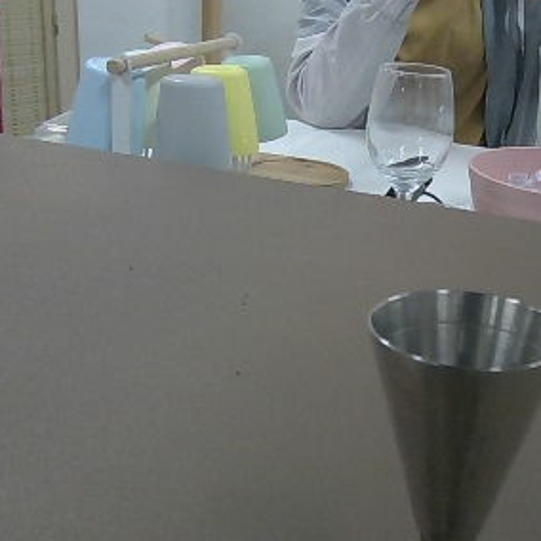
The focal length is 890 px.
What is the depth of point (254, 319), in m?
0.475
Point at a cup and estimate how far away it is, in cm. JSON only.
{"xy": [195, 126], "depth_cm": 80.5}
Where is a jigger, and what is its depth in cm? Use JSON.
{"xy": [456, 341], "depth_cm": 23.0}
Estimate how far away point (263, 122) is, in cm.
93.7
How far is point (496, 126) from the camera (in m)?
1.476
